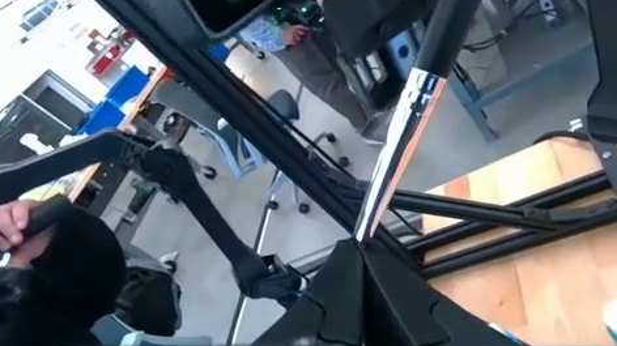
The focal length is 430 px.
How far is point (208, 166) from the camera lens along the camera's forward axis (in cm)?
435.7

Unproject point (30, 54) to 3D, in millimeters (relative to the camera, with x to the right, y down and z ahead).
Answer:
(-3020, -1293, 4731)

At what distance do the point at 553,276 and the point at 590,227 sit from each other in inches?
3.09

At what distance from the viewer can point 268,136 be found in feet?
1.702

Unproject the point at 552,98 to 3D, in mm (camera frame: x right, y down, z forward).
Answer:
(1076, -329, 1838)

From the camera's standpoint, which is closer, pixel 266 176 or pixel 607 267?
pixel 607 267

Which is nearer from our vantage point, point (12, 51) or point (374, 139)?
point (374, 139)

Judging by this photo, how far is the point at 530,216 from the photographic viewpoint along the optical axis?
53.9 centimetres

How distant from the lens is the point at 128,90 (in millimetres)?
3931

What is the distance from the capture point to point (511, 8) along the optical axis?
82.64 inches

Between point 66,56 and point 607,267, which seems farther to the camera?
point 66,56

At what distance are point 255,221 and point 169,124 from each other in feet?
6.272

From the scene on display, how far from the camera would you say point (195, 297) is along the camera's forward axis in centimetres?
304.3

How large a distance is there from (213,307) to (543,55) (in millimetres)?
2334

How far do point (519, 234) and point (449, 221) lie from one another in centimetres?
14.1

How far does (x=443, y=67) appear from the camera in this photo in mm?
85

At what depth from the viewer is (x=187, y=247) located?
3.725 meters
